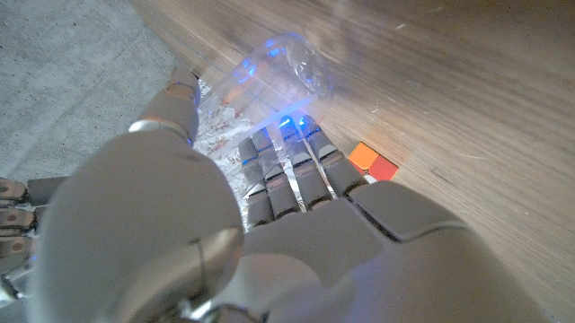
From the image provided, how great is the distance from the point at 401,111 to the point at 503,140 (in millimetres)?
58

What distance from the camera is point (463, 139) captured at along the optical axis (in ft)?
0.434

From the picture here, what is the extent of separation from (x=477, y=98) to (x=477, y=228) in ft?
0.527

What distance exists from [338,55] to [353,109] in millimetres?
58

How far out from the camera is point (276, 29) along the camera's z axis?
7.25 inches

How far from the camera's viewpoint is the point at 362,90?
166mm

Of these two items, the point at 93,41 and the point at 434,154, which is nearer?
the point at 434,154

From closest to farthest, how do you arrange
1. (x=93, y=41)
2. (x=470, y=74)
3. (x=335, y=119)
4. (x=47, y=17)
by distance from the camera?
(x=470, y=74) → (x=335, y=119) → (x=47, y=17) → (x=93, y=41)

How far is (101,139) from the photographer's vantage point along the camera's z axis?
30.98 inches

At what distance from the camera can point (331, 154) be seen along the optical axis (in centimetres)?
12.0

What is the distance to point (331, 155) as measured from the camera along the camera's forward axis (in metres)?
0.119

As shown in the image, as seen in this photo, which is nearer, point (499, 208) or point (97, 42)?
point (499, 208)

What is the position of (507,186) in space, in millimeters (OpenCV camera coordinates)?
(151, 12, 136)

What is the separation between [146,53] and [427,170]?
2.974 ft

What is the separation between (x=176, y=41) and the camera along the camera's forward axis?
55.6 centimetres

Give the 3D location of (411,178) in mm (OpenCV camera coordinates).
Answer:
(139, 13, 219)

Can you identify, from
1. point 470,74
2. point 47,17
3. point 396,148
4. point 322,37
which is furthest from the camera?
point 47,17

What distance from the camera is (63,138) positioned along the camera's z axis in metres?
0.705

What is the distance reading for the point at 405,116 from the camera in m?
0.153

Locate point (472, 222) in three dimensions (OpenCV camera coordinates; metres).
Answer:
(0.188, 0.052, 0.200)

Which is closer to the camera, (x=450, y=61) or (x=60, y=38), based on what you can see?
(x=450, y=61)

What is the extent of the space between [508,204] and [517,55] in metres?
0.117

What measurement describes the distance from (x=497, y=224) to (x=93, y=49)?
972mm
